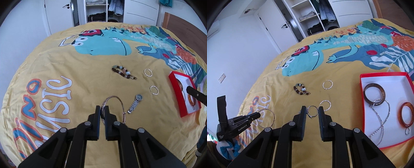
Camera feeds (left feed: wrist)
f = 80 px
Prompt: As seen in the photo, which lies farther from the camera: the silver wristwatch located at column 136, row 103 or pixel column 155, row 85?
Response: pixel column 155, row 85

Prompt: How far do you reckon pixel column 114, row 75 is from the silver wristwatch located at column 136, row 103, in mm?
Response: 121 mm

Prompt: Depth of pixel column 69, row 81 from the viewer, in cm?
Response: 25.9 cm

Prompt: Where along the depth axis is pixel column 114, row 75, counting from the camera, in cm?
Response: 27.6 cm

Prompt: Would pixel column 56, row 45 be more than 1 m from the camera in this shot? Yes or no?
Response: no

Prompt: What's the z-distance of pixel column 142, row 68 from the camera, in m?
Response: 0.302 m

